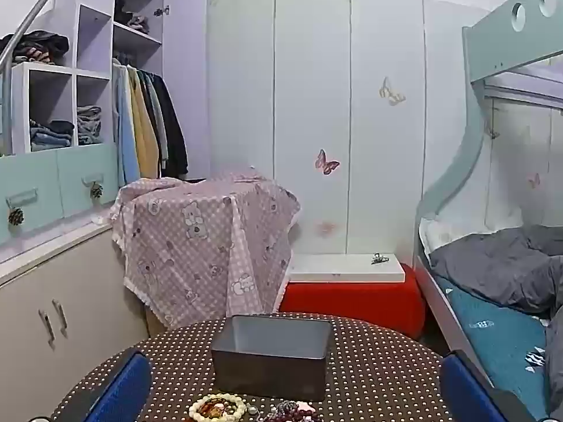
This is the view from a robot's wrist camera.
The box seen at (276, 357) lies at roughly 41 centimeters from the camera.
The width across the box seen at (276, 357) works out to 14 centimeters.
